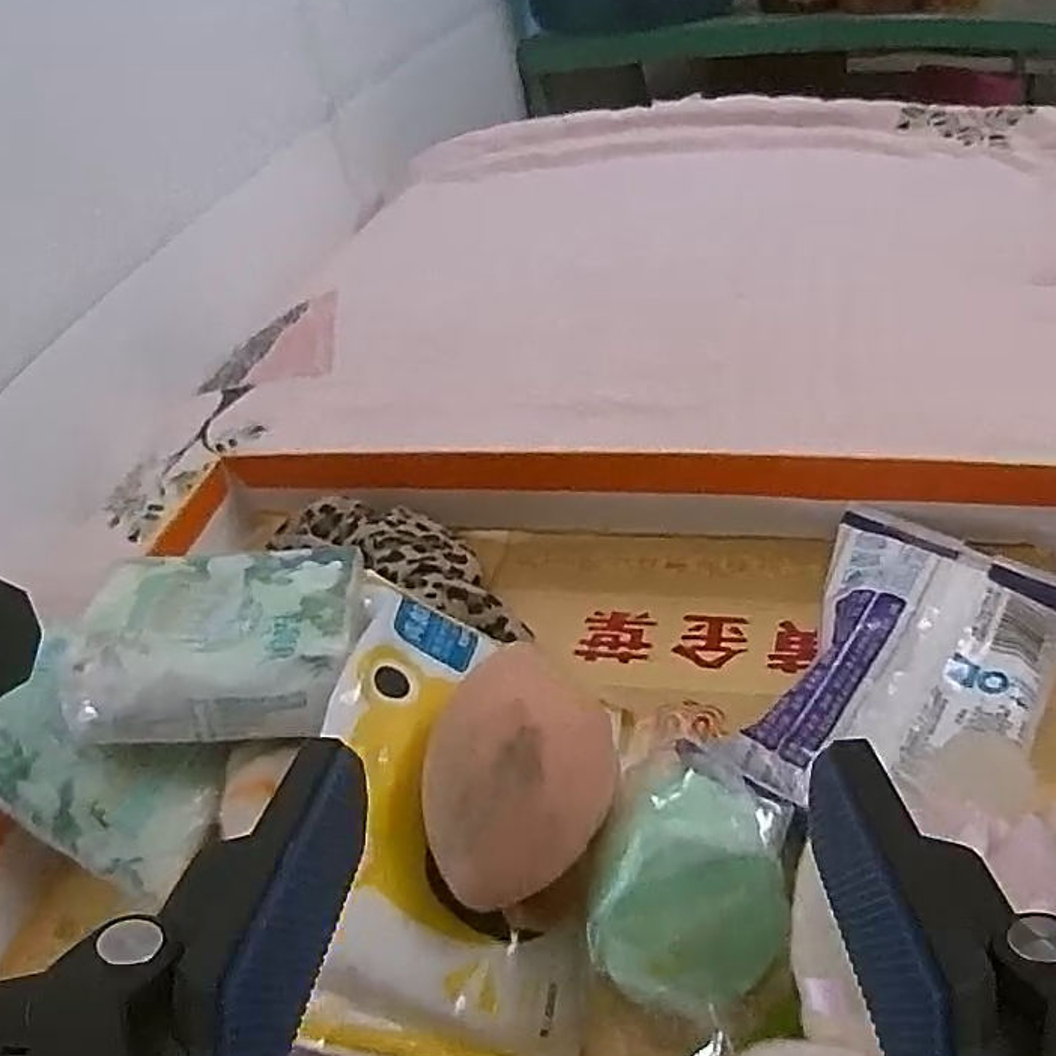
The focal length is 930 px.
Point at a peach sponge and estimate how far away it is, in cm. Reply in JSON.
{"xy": [518, 781], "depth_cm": 17.1}
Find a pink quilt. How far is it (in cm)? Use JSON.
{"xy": [838, 285], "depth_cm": 42.5}
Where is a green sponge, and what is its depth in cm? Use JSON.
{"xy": [695, 894], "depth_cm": 16.7}
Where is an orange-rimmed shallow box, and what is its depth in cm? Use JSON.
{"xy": [658, 473], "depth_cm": 28.6}
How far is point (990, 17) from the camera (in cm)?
92.3
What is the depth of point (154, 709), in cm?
20.2
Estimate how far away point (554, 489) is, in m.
0.30
